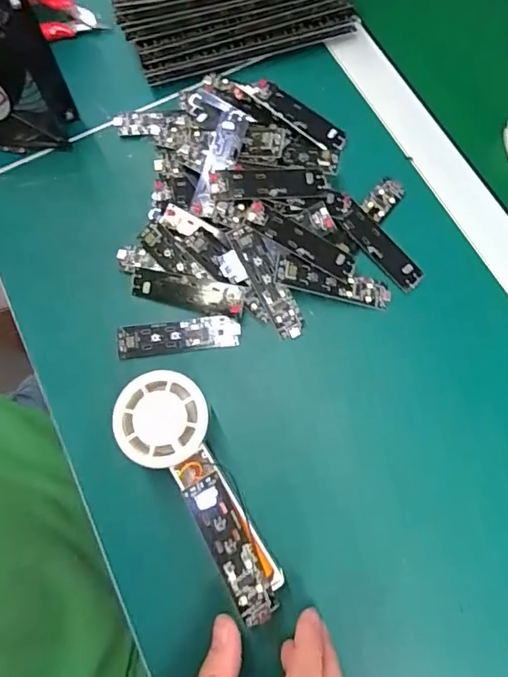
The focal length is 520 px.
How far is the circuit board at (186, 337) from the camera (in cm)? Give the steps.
Opposite edges: (116, 344), (241, 329)
True span ≈ 9.5 cm
Span in pixels = sqrt((241 - 116)^2 + (344 - 329)^2) = 126 px
Depth = focal length * true span / span in pixels = 520 * 9.5 / 126 = 39.2 cm
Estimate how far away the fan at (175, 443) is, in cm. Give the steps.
Opposite edges: (123, 387), (278, 606)
True span ≈ 16.3 cm
Span in pixels = sqrt((278 - 123)^2 + (606 - 387)^2) = 268 px
Depth = focal length * true span / span in pixels = 520 * 16.3 / 268 = 31.6 cm
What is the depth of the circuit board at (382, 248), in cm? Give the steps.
Opposite edges: (333, 201), (417, 285)
True span ≈ 9.4 cm
Span in pixels = sqrt((417 - 333)^2 + (285 - 201)^2) = 119 px
Depth = focal length * true span / span in pixels = 520 * 9.4 / 119 = 41.1 cm
